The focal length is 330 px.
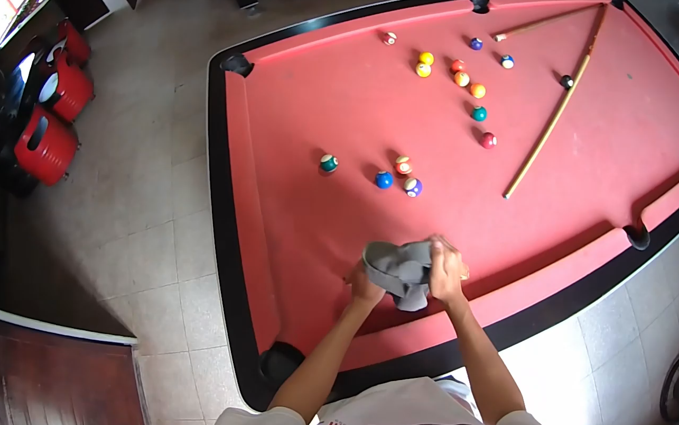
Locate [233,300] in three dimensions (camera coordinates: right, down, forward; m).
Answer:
(-0.251, 0.212, 0.728)

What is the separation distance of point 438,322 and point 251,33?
2559 millimetres

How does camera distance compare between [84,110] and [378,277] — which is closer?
[378,277]

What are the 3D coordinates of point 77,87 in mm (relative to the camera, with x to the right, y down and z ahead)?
(-2532, -1137, 2196)

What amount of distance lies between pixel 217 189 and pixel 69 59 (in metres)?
3.102

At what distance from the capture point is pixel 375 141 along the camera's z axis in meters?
0.876

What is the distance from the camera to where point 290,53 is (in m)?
1.015

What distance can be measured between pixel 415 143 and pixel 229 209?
0.526m

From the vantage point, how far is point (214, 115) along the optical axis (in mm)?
950

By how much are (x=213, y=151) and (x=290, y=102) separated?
277mm

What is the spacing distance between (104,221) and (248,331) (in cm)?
173.2

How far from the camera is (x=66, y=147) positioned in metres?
1.985

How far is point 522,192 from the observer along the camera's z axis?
29.70 inches

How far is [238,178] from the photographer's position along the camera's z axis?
2.802 feet

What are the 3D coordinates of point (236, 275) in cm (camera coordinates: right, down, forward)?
(-24.8, 15.5, 75.2)

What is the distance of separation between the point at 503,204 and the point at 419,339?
1.303 ft

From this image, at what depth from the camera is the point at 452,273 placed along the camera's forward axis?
51.7 cm

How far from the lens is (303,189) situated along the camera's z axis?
0.838 meters

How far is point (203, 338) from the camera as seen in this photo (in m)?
1.463
